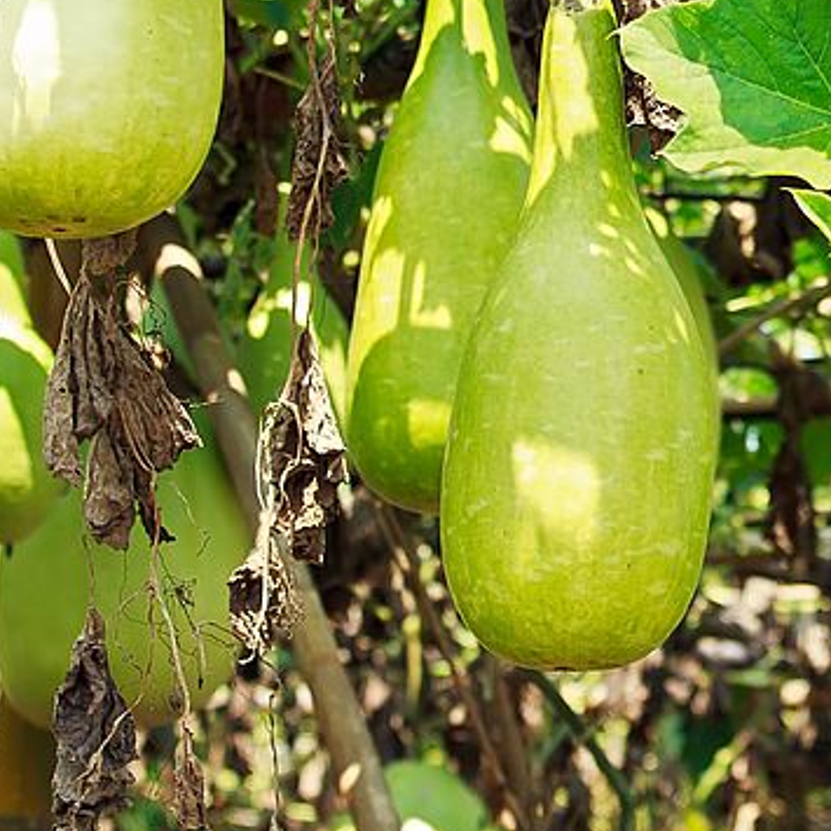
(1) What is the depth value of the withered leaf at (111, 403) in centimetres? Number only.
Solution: 153
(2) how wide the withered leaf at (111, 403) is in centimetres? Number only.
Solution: 6
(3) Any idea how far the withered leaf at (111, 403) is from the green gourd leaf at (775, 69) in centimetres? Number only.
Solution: 34
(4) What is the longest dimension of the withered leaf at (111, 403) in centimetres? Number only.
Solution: 13
